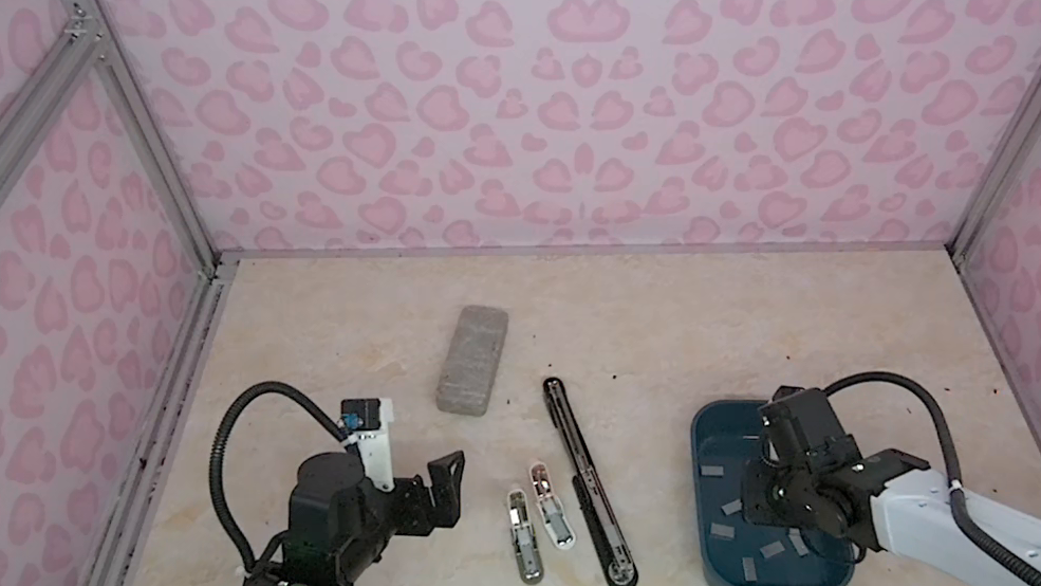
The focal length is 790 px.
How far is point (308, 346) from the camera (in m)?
1.124
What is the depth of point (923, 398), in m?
0.732
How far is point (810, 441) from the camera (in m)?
0.715
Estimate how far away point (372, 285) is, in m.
1.211
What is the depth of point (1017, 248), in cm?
115.3
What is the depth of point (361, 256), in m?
1.247
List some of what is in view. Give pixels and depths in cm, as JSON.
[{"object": "grey stone block", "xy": [467, 376], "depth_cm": 105.0}]
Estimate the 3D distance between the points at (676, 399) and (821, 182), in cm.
40.7
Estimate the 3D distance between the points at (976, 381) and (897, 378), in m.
0.390
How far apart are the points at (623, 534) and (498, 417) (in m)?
0.229
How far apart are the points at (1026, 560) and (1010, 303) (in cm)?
78.1
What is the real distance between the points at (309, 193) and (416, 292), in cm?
21.9
